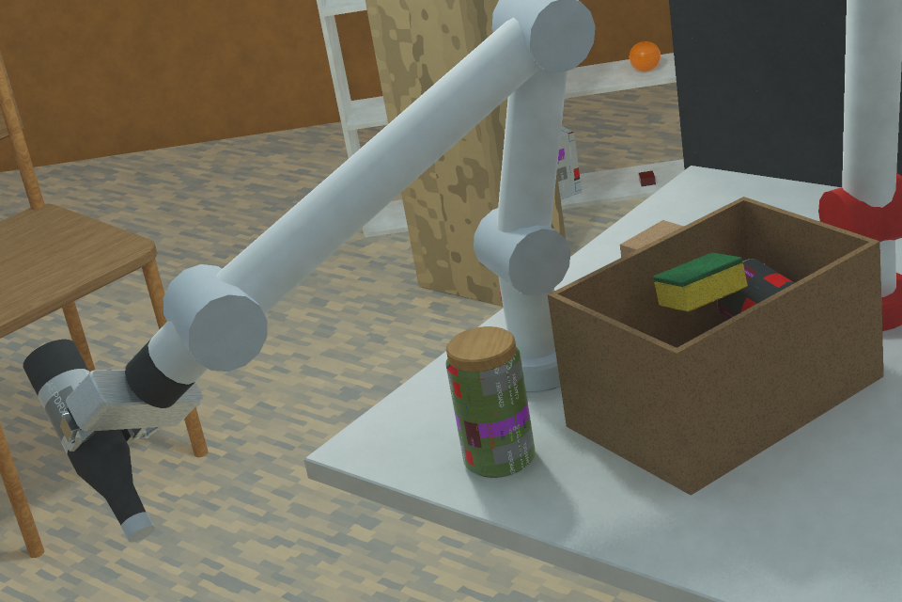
<question>Looking at this photo, what's the depth of the bottle at 99,451?
A) 0.95 m
B) 2.61 m
C) 1.57 m</question>
<answer>C</answer>
<question>Now determine: point 583,244 or the sponge at 700,281, which is farther from the camera?
A) point 583,244
B) the sponge at 700,281</question>
<answer>A</answer>
<question>Is the camera more than 2.5 m away from the jar at 489,402?
A) No
B) Yes</question>
<answer>A</answer>
<question>Judge whether point 144,254 lies more than 5 m away from the camera.
A) Yes
B) No</question>
<answer>B</answer>
